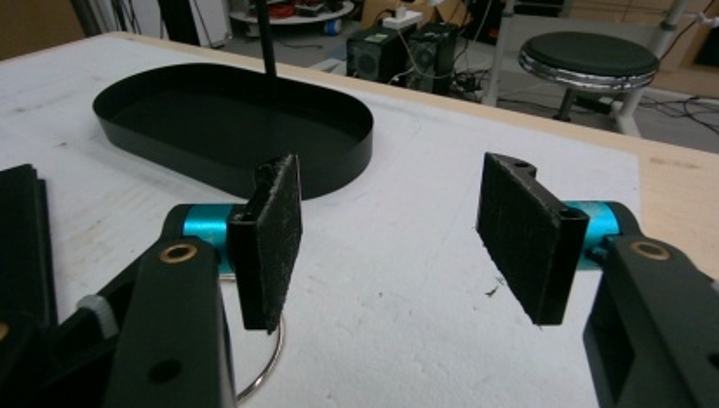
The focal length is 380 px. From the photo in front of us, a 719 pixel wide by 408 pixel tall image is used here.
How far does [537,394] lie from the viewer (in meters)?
0.181

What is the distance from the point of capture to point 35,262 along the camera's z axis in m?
0.231

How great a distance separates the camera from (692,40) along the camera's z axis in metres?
1.782

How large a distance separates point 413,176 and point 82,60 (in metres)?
0.544

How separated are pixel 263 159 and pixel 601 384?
1.025 ft

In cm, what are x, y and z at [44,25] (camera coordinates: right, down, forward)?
(-124.0, -70.3, 148.3)

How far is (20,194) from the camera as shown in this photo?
278mm

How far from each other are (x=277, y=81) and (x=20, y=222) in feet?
0.831

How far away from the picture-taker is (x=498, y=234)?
10.1 cm

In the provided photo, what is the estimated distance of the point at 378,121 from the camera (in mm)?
398

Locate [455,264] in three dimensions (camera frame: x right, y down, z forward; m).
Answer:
(0.062, 0.039, 0.246)

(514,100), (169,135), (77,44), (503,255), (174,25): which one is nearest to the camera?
(503,255)

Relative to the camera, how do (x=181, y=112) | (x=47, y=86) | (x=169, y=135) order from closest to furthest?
(x=169, y=135) → (x=181, y=112) → (x=47, y=86)

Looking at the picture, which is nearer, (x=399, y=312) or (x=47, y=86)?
(x=399, y=312)

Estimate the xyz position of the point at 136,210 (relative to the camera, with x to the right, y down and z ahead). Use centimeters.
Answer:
(-17.0, 0.5, 28.8)

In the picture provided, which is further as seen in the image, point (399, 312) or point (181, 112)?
point (181, 112)

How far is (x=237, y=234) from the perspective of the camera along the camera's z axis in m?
0.076

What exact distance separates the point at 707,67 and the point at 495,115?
2.148m

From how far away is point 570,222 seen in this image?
0.239 ft

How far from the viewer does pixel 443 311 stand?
218 mm

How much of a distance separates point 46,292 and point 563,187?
0.367 meters

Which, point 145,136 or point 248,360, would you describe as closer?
point 248,360

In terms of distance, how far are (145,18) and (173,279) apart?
5.109 feet
